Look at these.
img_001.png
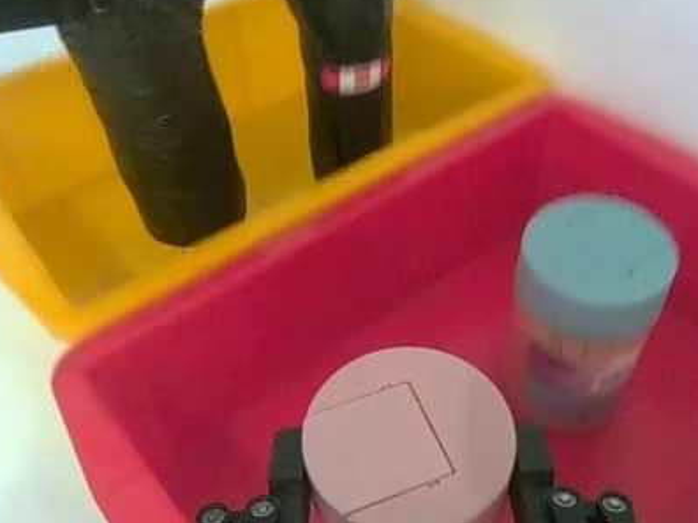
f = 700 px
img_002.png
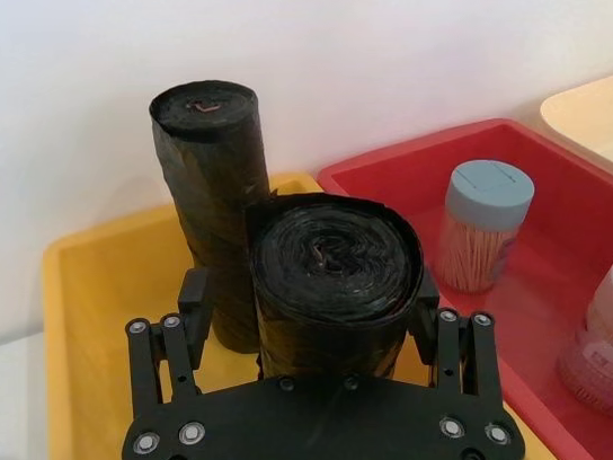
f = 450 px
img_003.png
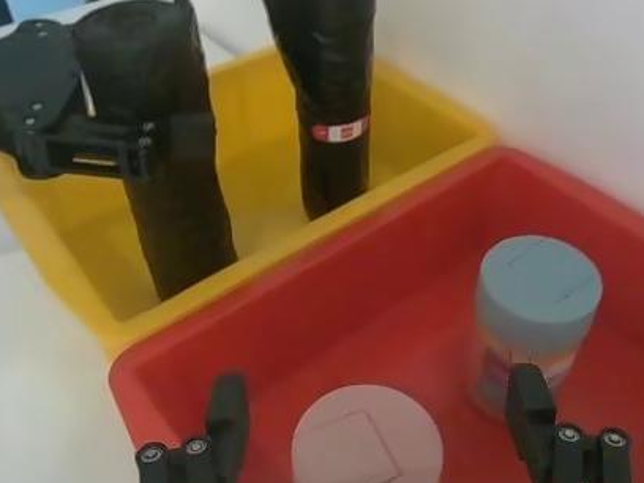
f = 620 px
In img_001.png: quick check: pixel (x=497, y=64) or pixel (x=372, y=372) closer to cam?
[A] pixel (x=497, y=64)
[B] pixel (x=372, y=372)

[B]

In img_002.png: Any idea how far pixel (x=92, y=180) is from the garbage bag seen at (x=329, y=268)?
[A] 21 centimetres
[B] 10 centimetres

[A]

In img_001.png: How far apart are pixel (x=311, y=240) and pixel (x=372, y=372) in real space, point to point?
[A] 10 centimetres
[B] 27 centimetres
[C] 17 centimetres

[A]

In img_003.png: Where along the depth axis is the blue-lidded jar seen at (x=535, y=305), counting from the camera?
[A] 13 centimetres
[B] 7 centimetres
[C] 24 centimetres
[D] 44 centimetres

[C]

